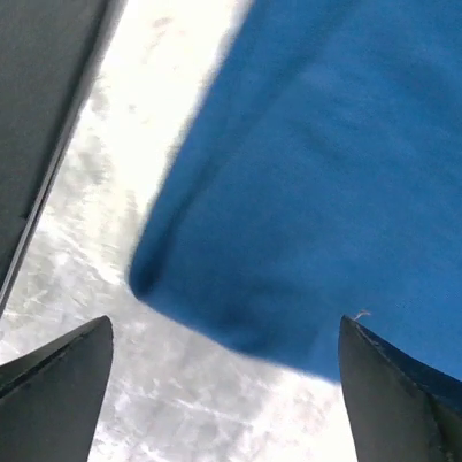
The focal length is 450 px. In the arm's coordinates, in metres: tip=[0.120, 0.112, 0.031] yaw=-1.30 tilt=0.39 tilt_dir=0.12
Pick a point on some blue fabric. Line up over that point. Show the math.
Blue fabric: pixel (386, 160)
Where the gripper would land: (221, 294)
Gap right in the image ≈ 0.056 m
Gap up in the image ≈ 0.049 m
Image right, in the arm's axes = (cos(yaw), sin(yaw)) = (cos(-1.30), sin(-1.30)) = (0.267, -0.964)
Image up, in the arm's axes = (-sin(yaw), cos(yaw)) = (0.964, 0.267)
Move = gap right × image right + gap up × image up = 0.056 × (0.267, -0.964) + 0.049 × (0.964, 0.267) = (0.062, -0.041) m
Goal = tip + move = (0.120, 0.112) + (0.062, -0.041) = (0.182, 0.071) m
Distance to move = √(0.062² + (-0.041)²) = 0.074 m
Lined up already (within 0.02 m)? 0.074 ≥ 0.02, so no
